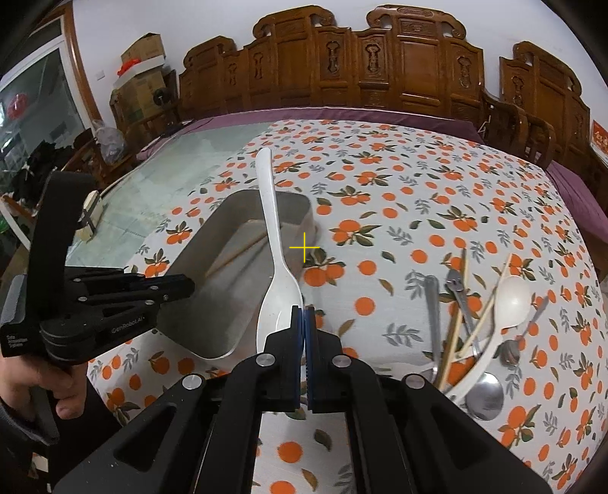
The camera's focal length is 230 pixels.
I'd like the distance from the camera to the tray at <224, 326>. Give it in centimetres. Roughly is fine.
about 23 centimetres
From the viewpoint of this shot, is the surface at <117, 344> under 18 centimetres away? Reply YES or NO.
YES
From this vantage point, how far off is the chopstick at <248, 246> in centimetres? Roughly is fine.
about 30 centimetres
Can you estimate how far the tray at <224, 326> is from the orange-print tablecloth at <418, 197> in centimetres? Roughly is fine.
about 33 centimetres
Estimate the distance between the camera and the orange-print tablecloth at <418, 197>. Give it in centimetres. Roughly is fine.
about 32 centimetres
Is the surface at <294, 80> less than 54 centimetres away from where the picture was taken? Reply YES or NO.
NO
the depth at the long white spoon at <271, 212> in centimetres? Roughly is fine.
about 15 centimetres
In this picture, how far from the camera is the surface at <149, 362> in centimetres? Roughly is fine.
about 21 centimetres
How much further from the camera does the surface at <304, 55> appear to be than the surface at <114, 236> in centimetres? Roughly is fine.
about 55 centimetres
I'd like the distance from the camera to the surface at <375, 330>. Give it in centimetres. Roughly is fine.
about 21 centimetres
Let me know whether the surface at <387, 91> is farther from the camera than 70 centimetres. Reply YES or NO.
YES
